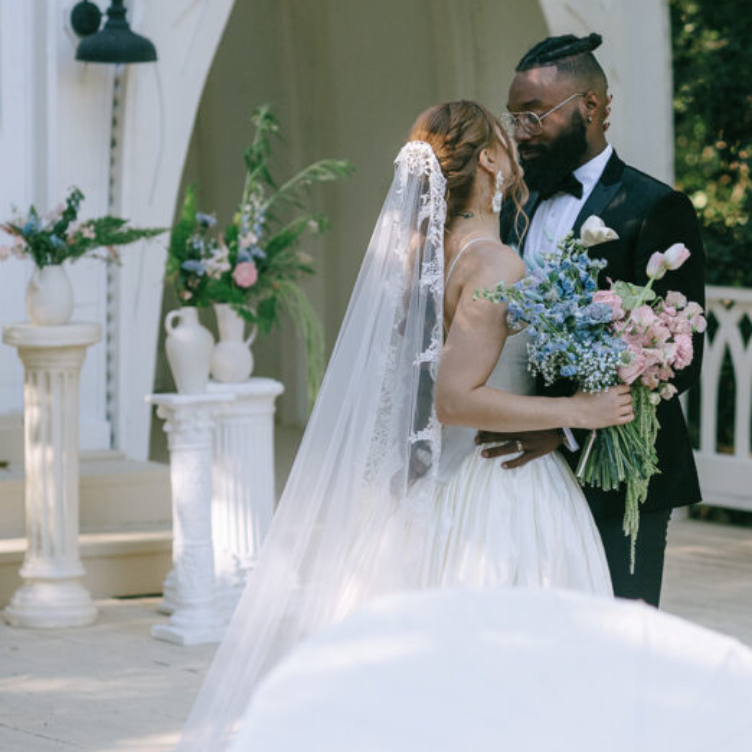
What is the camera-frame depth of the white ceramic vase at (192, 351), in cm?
667.2
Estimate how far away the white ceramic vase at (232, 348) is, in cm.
677.7
